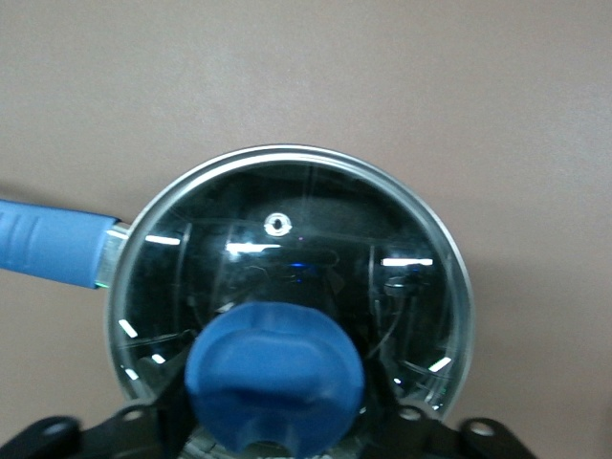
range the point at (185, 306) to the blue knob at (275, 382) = 3.1in.
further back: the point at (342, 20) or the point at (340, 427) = The point at (342, 20).
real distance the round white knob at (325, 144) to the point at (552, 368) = No round white knob in this image.
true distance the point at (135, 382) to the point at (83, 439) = 3.2in.
